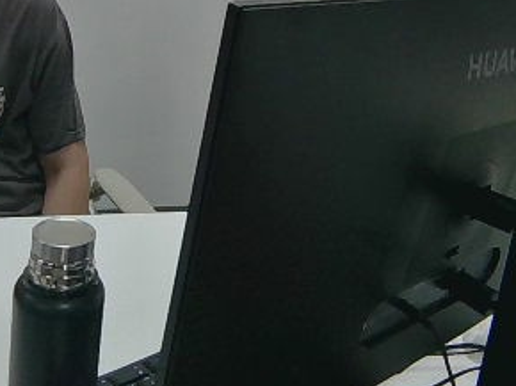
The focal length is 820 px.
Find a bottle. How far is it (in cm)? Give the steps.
Pixel: (57, 292)
Edge pixels: (10, 354), (97, 361)
Size in the image = sqrt((97 - 10)^2 + (361 - 354)^2) = 87 px
True size ≈ 6.7 cm
Depth = focal length * true size / size in the image = 820 * 6.7 / 87 = 63.1 cm
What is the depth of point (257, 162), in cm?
44.4
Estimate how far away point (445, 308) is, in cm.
67.3
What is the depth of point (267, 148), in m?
0.444
